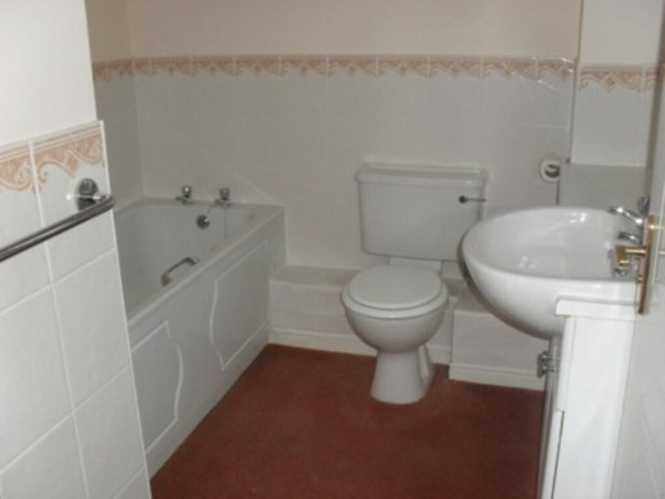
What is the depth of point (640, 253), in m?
0.90
